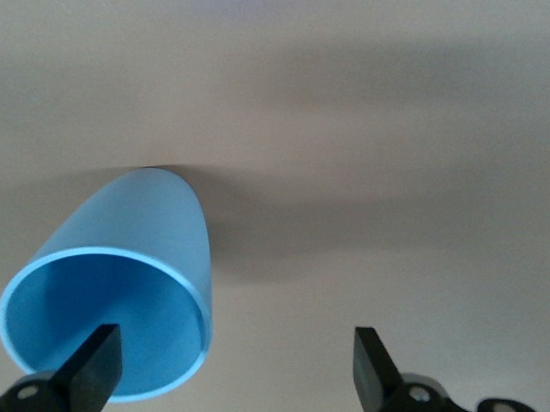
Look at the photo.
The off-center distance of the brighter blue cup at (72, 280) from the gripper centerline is 8.6 centimetres to the left.
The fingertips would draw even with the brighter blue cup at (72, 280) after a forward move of 3.6 centimetres.
